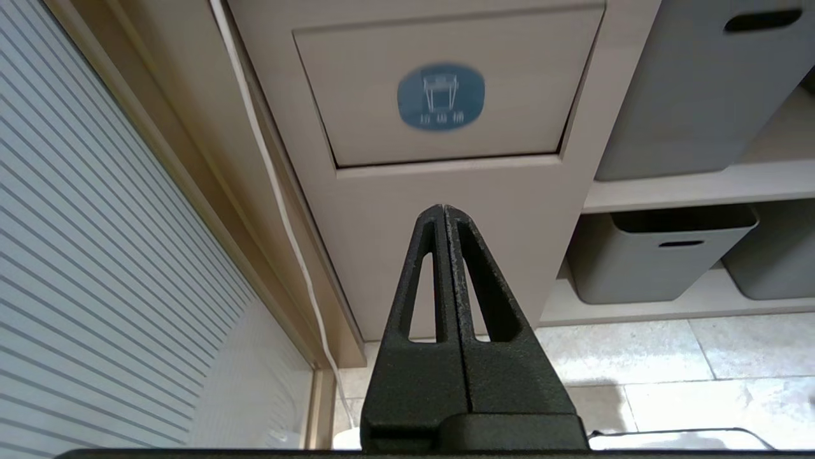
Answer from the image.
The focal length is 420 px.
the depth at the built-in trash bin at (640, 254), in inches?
31.3
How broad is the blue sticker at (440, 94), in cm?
10.1
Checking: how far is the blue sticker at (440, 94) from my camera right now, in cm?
47.5
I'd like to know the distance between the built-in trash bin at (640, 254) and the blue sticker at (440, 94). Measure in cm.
55.9
